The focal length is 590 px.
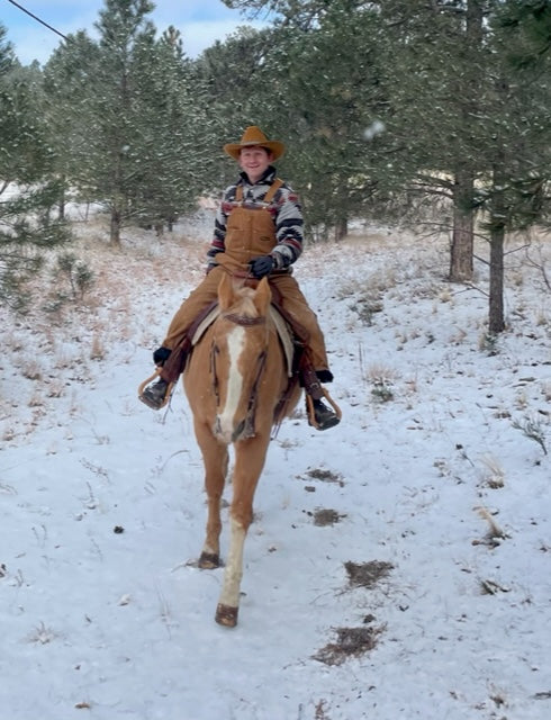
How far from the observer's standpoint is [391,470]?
616 cm

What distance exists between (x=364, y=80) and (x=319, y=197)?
3288 mm

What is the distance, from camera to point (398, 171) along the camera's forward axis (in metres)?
9.86

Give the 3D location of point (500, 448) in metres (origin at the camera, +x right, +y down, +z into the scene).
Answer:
(2.33, 0.91, 6.12)

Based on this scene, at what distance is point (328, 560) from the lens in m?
4.62

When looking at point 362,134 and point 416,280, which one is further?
point 416,280

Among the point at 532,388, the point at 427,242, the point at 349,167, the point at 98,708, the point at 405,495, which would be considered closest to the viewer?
the point at 98,708

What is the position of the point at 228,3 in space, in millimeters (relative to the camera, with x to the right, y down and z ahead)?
(-1026, -7823, 12984)

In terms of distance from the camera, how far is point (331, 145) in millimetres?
11406

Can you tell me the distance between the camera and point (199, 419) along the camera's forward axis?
14.3 feet

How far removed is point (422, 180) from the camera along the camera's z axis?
34.2 ft

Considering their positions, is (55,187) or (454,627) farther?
(55,187)

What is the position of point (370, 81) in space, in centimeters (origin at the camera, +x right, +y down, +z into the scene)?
(211, -618, 1312)

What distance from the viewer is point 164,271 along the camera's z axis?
69.2 ft

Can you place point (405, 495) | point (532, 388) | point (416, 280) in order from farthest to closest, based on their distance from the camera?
point (416, 280) → point (532, 388) → point (405, 495)

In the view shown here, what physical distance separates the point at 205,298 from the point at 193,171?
21.4m

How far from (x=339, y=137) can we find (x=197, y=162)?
13723 millimetres

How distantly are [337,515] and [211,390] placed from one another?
80.3 inches

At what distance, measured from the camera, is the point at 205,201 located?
139 feet

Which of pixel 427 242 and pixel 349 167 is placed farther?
pixel 427 242

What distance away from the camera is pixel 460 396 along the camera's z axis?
7.74 metres

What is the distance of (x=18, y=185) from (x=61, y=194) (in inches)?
35.1

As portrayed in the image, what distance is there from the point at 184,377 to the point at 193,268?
17871 millimetres
